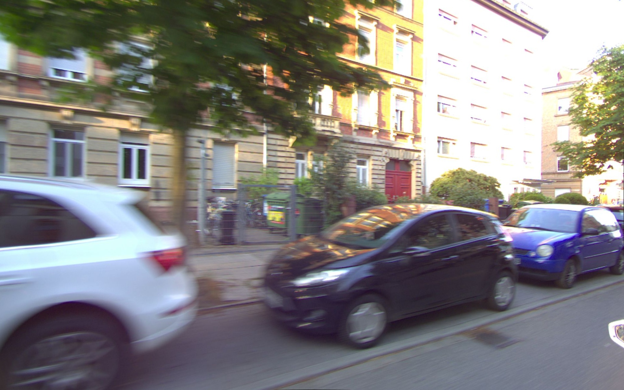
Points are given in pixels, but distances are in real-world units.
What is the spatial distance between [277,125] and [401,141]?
15.6 meters

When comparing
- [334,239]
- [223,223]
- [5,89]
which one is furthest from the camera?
[5,89]

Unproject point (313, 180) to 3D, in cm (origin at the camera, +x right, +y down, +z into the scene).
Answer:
(-3, -50, 980)

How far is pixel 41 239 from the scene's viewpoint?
2.20 m

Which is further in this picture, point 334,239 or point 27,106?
point 27,106

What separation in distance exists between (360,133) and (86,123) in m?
13.2

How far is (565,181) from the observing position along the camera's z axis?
1550 inches

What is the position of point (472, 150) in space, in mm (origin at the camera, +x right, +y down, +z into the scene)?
(12059, -3463, 24453)

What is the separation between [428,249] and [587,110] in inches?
639

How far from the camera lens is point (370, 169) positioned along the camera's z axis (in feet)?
62.9

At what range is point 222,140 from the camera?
1498 centimetres

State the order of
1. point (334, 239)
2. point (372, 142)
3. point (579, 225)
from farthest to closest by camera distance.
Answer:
point (372, 142), point (579, 225), point (334, 239)

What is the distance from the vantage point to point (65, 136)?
14612 mm

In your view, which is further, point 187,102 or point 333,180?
point 333,180

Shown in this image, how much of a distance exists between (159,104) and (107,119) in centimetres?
1059

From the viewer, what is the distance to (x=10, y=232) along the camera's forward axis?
2.12m

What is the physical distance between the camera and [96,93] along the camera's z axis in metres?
4.91

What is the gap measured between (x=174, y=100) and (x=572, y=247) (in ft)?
23.4

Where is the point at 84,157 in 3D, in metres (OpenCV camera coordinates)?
(-8.60, -1.42, 11.99)

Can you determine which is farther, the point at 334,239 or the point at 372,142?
the point at 372,142

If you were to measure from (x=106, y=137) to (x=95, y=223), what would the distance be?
1204cm

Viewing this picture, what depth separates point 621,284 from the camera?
5.98 m

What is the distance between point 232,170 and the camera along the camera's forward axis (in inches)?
600
